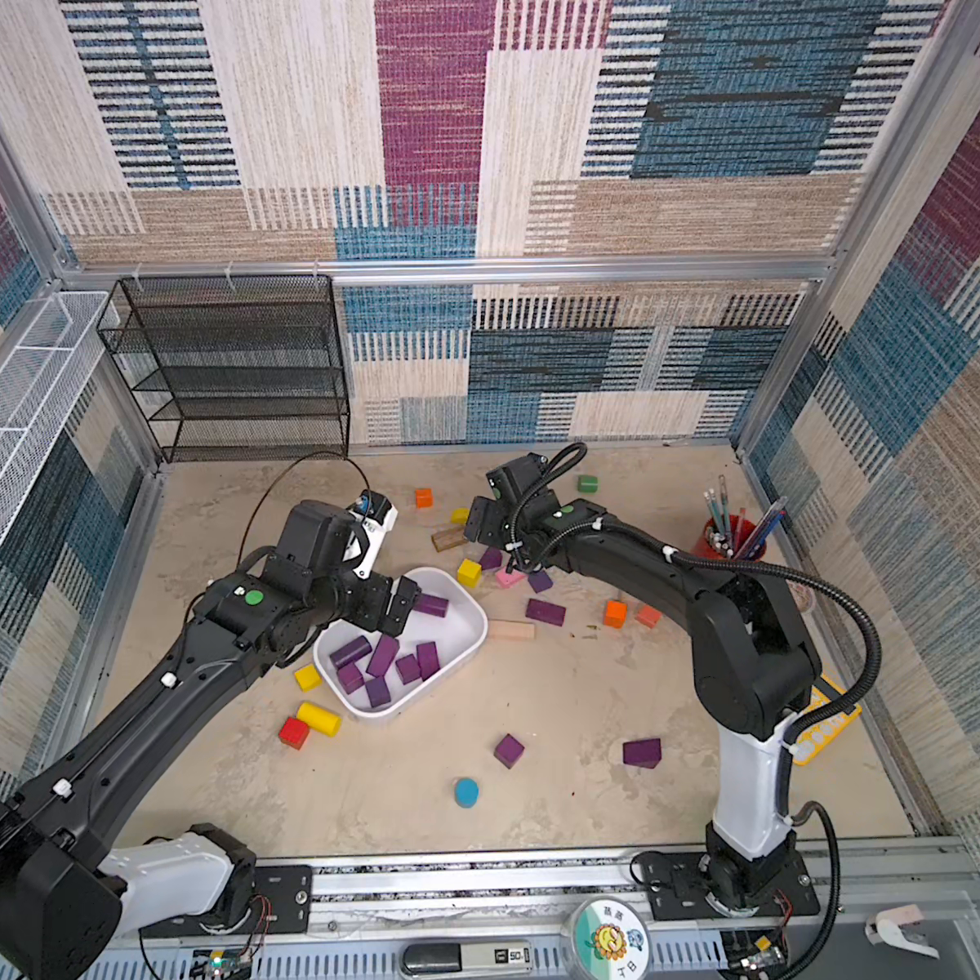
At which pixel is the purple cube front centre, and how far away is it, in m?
(509, 750), 0.845 m
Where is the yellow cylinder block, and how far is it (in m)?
(328, 723), 0.872 m
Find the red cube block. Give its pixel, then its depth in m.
(294, 732), 0.871 m
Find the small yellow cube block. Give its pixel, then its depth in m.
(309, 679), 0.880 m
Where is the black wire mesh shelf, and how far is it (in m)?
(193, 349), 1.080 m
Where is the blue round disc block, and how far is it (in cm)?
(466, 790), 81.5 cm
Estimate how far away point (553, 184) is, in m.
0.874
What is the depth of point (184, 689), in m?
0.472
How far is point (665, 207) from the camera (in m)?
0.905
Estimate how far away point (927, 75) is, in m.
0.767
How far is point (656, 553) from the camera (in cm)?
61.4
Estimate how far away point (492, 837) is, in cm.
80.0
